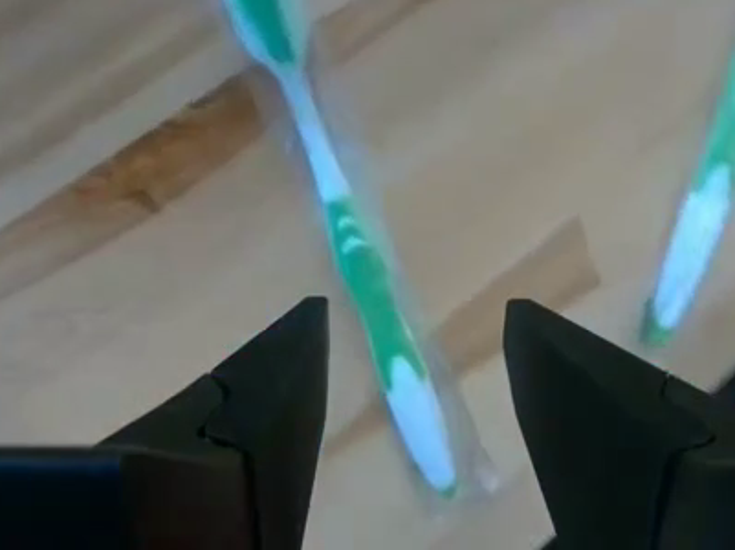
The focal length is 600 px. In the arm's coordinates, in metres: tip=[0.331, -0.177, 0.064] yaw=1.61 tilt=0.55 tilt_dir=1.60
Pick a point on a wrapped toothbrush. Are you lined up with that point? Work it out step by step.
Wrapped toothbrush: pixel (338, 230)
Going straight down, the gripper lands at: (295, 243)
Gap right in the image ≈ 0.011 m
Gap up in the image ≈ 0.002 m
Image right, in the arm's axes = (cos(yaw), sin(yaw)) = (cos(1.61), sin(1.61)) = (-0.039, 0.999)
Image up, in the arm's axes = (-sin(yaw), cos(yaw)) = (-0.999, -0.039)
Move = gap right × image right + gap up × image up = 0.011 × (-0.039, 0.999) + 0.002 × (-0.999, -0.039) = (-0.002, 0.011) m
New position = tip + move = (0.331, -0.177) + (-0.002, 0.011) = (0.329, -0.166) m
Length of the move = √((-0.002)² + 0.011²) = 0.011 m
Lined up (within 0.02 m)? 0.011 < 0.02, so yes
